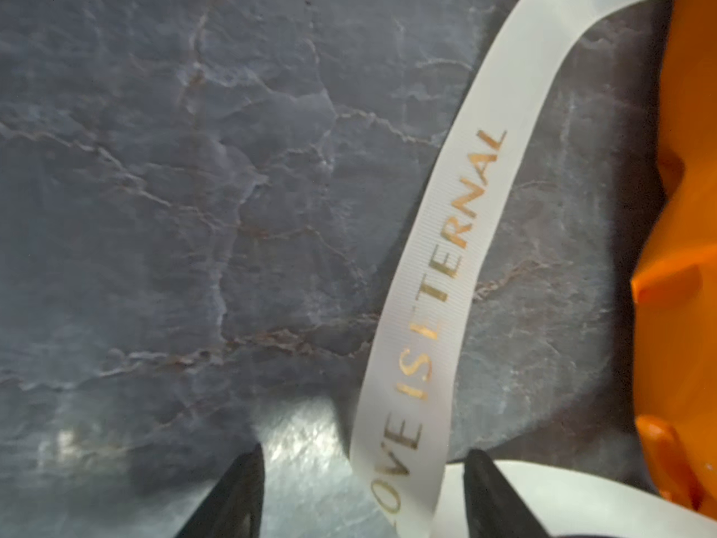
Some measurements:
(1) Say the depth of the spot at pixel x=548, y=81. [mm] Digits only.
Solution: 112
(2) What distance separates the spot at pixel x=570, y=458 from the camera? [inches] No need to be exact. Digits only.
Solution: 6
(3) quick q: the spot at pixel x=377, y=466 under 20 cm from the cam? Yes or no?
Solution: yes
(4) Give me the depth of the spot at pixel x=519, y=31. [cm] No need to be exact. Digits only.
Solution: 11
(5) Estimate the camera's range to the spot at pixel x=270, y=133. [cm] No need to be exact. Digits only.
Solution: 9
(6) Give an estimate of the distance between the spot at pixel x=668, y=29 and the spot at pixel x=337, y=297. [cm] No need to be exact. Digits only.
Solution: 14
